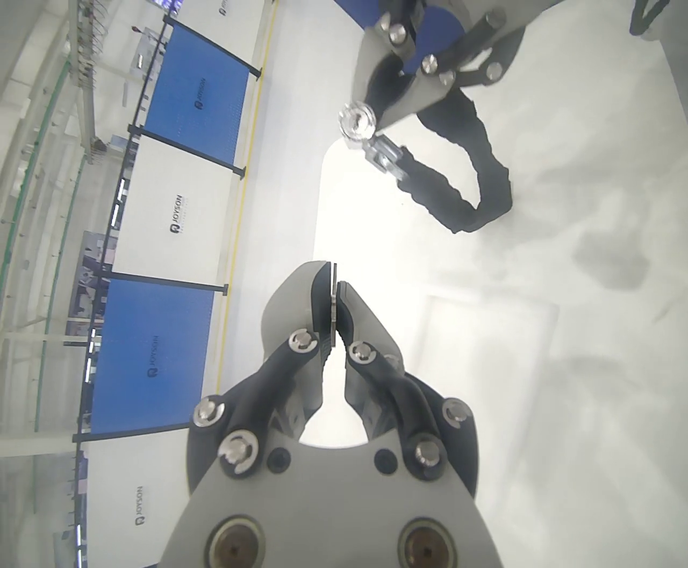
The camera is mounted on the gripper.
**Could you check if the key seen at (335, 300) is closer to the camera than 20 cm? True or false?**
true

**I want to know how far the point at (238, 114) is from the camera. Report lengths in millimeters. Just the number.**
3052

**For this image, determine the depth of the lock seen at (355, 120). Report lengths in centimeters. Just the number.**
12.9

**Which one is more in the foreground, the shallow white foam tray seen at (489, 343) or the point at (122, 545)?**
shallow white foam tray seen at (489, 343)

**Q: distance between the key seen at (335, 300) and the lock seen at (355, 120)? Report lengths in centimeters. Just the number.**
9.2

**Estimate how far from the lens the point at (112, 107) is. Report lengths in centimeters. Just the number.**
360.9

